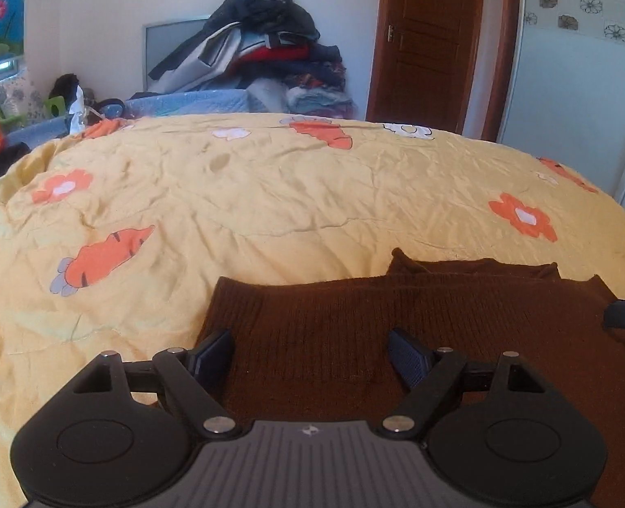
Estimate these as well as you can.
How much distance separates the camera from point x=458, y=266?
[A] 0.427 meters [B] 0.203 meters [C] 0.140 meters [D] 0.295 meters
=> B
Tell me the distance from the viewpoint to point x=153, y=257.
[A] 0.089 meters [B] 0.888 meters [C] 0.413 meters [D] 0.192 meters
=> D
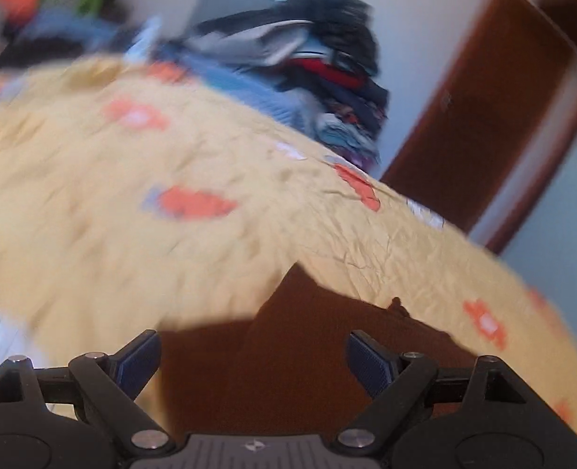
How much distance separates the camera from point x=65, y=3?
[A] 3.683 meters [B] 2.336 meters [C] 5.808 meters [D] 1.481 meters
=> D
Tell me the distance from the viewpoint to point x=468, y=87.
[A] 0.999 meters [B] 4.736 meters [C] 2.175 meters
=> C
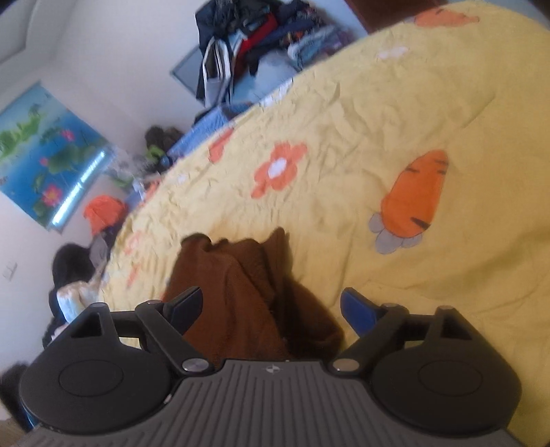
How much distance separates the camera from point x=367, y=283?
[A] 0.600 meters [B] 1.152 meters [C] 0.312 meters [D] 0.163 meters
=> D
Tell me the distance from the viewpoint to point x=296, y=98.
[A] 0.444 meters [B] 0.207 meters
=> A
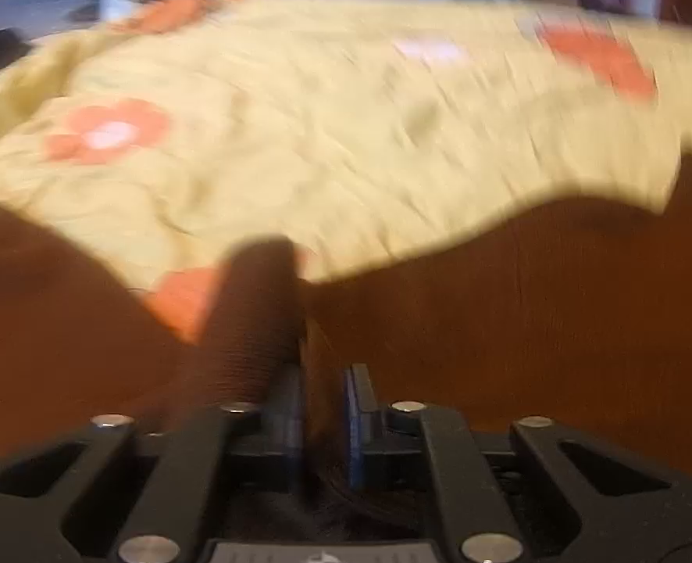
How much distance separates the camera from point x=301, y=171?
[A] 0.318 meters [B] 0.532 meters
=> A
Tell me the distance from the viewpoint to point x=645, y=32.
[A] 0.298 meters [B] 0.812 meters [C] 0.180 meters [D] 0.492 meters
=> D
